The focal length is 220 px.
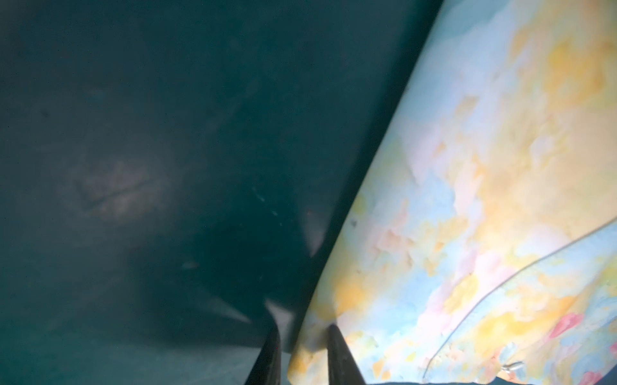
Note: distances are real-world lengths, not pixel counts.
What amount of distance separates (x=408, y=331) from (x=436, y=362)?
0.044m

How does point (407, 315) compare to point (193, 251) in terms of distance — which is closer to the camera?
point (193, 251)

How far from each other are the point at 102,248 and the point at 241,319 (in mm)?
51

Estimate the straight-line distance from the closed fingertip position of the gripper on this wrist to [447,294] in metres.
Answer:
0.068

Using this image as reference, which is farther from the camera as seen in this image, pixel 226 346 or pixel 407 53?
pixel 226 346

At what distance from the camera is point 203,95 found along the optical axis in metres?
0.054

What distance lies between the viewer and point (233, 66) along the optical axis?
0.053m

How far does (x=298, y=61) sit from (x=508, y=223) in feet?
0.326

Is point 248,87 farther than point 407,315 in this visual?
No

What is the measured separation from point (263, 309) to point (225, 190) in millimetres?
49

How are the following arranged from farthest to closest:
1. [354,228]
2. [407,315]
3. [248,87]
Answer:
[407,315] → [354,228] → [248,87]

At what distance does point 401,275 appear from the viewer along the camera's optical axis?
0.086m

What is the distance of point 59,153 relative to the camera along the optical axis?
0.050 m

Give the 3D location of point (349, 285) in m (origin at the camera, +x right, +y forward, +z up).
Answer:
(0.017, 0.083, -0.028)

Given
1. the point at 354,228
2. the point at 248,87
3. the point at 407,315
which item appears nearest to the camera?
the point at 248,87

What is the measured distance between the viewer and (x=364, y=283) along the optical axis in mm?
84

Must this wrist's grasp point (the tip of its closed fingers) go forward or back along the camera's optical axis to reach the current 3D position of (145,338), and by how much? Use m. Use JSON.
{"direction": "back", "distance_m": 0.018}

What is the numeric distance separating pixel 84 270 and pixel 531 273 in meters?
0.182

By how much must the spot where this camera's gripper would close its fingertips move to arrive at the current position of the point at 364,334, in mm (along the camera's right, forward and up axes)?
(27, 2, -2)

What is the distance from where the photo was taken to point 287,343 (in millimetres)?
98

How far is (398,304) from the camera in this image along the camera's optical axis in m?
0.093

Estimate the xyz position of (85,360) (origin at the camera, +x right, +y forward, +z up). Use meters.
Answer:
(-0.075, 0.073, -0.049)

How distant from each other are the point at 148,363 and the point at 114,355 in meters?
0.012

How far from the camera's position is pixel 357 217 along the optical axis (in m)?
0.076

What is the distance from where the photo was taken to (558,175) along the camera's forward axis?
8.3 cm

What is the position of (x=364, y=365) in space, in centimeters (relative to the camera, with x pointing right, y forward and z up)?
(2.9, 10.5, -7.2)

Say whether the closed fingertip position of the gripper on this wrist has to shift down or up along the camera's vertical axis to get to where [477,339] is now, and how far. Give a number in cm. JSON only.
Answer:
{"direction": "down", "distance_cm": 2.1}
